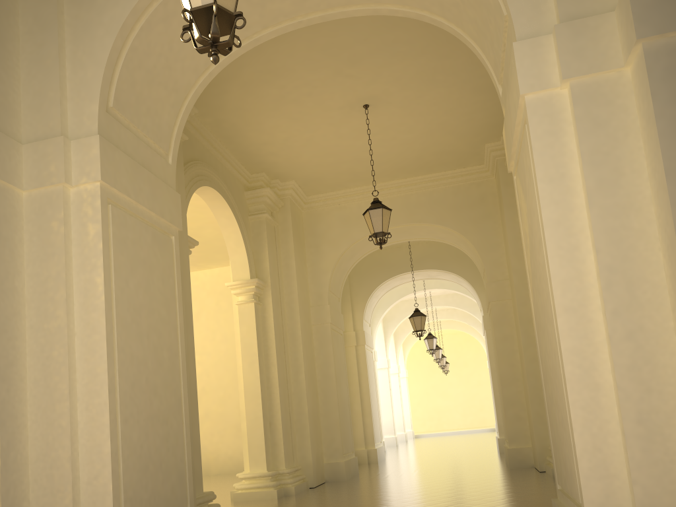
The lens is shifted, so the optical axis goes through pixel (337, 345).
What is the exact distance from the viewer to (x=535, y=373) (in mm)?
11228

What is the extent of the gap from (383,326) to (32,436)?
22.5m

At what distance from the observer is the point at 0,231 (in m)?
4.83

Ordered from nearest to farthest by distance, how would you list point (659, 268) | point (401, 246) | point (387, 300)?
point (659, 268)
point (401, 246)
point (387, 300)

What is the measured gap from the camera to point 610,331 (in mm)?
3922

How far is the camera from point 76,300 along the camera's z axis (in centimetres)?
501

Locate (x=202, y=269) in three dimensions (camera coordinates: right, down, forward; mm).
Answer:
(-4482, -2513, 19102)

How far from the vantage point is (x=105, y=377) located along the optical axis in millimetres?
4864

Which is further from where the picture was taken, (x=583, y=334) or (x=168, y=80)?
(x=168, y=80)

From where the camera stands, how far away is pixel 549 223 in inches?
165

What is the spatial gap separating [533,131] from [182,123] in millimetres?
4011

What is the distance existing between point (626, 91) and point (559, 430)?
255 centimetres

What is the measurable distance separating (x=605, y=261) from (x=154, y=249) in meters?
4.19

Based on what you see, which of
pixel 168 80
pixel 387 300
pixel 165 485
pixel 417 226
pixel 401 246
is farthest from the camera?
pixel 387 300

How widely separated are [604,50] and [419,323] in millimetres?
11615

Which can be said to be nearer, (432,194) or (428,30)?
(428,30)

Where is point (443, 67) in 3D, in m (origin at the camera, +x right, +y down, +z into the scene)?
(1.65, -4.33, 8.98)

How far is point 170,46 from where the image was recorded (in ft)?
19.1

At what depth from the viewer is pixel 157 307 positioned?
19.0ft

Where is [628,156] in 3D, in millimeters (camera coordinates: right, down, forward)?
(2016, -1318, 4017)

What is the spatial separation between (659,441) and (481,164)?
10066 millimetres

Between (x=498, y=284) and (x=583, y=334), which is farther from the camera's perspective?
(x=498, y=284)

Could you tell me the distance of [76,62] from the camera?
17.3 ft
